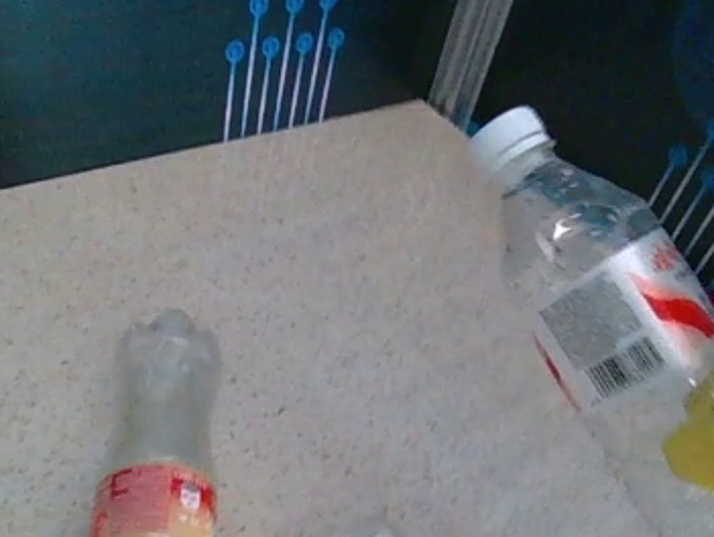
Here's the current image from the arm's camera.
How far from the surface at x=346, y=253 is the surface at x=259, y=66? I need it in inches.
around 7.5 inches

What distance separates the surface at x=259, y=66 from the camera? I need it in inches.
around 28.0 inches

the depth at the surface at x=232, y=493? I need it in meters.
around 0.454 meters

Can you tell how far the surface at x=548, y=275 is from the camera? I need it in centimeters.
around 30.4 centimeters

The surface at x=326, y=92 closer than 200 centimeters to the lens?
yep

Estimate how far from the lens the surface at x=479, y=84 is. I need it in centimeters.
around 87.0 centimeters

